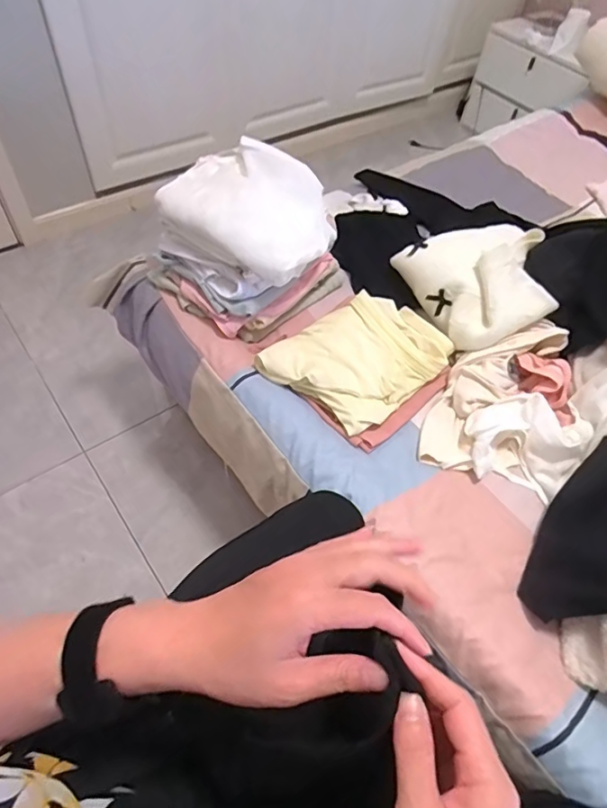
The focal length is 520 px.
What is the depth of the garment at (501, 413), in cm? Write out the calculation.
Edge pixels: (560, 327), (480, 479)
Physical size ≈ 27.5 cm
Apparent size = √((560 - 480)² + (479 - 327)²) = 172 px
Distance from the camera = focal length · physical size / apparent size = 520 · 27.5 / 172 = 83.1 cm
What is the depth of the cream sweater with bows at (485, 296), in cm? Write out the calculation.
Edge pixels: (416, 298), (544, 235)
Physical size ≈ 25.3 cm
Apparent size = √((544 - 416)² + (298 - 235)²) = 143 px
Distance from the camera = focal length · physical size / apparent size = 520 · 25.3 / 143 = 92.0 cm
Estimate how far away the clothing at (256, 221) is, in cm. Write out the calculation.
Edge pixels: (199, 158), (297, 277)
Physical size ≈ 25.7 cm
Apparent size = √((297 - 199)² + (277 - 158)²) = 154 px
Distance from the camera = focal length · physical size / apparent size = 520 · 25.7 / 154 = 86.8 cm
